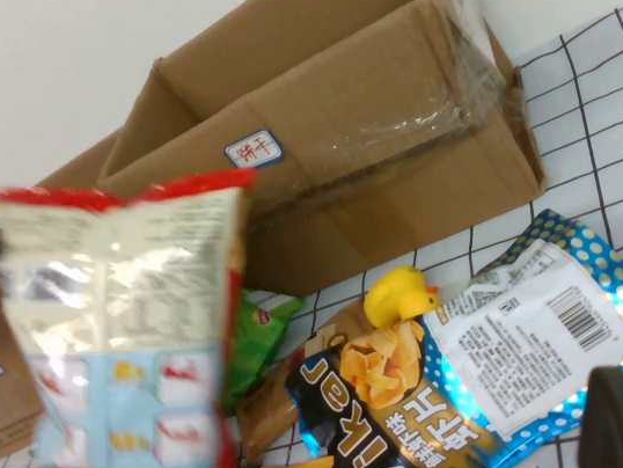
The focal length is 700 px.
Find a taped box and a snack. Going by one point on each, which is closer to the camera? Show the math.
Taped box: pixel (359, 81), depth ≈ 43.6 cm
Snack: pixel (559, 307), depth ≈ 38.0 cm
Compare the depths: 38.0 < 43.6
Answer: snack
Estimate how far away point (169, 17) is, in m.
0.631
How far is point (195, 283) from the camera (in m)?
0.393
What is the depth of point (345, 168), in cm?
48.6
